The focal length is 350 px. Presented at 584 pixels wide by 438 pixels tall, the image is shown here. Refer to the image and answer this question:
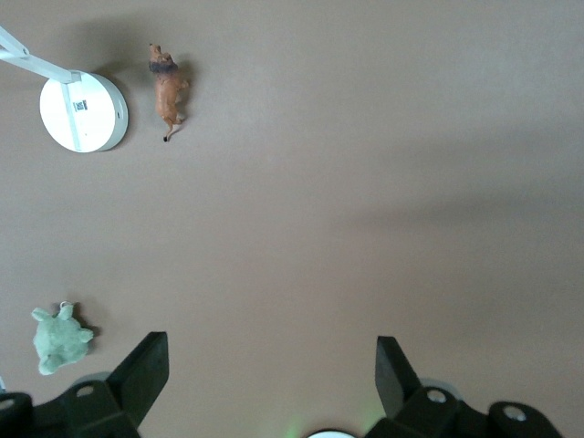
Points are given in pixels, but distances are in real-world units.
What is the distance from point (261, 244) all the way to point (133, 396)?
1.515ft

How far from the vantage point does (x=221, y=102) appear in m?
0.528

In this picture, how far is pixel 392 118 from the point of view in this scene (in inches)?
20.13

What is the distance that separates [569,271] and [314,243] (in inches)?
15.79

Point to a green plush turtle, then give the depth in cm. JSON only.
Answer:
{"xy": [59, 339], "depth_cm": 61.6}

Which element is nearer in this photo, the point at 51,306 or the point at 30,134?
the point at 30,134

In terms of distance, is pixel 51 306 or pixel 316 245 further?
pixel 51 306

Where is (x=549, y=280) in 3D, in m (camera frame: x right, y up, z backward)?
(0.403, -0.091, -0.554)

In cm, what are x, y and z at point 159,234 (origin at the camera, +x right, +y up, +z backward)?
(-22.8, -1.9, -59.3)

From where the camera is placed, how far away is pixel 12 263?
634mm

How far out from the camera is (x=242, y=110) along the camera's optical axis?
20.80 inches

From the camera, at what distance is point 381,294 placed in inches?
23.05

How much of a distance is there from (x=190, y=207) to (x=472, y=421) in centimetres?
53.0

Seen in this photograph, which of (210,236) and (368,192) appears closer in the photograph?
(368,192)

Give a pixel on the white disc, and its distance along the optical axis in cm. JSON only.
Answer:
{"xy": [84, 111], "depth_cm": 52.2}

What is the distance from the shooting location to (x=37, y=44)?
0.530m

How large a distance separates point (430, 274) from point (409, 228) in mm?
85

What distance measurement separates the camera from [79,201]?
1.939 ft

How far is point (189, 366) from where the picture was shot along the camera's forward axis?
2.165ft
